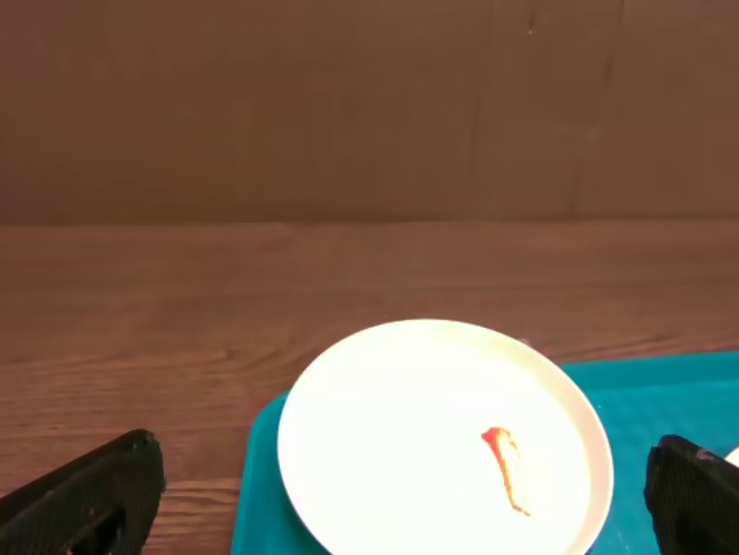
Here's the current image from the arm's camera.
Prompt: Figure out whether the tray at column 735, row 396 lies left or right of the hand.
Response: The tray at column 735, row 396? right.

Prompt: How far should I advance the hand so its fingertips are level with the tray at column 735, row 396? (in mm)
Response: It's 218 millimeters.

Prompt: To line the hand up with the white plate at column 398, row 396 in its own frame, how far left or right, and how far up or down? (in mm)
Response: The gripper should go 5 millimeters left and 140 millimeters down.

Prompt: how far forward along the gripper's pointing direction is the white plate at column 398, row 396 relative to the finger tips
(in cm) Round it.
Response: 19 centimeters or so.

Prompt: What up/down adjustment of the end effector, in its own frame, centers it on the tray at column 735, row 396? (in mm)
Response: The up/down move of the end effector in its own frame that lines it up with the tray at column 735, row 396 is 163 millimeters down.

